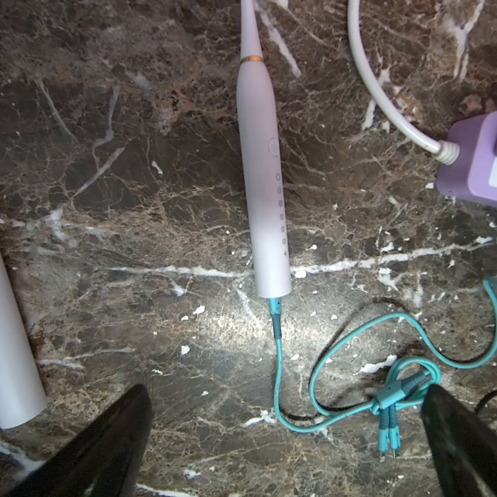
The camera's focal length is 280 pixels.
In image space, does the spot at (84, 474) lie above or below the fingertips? In the picture, the spot at (84, 474) is below the fingertips.
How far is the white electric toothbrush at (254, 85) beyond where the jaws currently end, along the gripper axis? I'd say 122 mm.
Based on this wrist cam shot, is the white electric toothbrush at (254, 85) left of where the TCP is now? Yes
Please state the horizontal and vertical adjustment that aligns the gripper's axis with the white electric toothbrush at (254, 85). Go 17 mm left and 90 mm up.
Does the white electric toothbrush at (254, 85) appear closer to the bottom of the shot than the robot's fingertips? No.
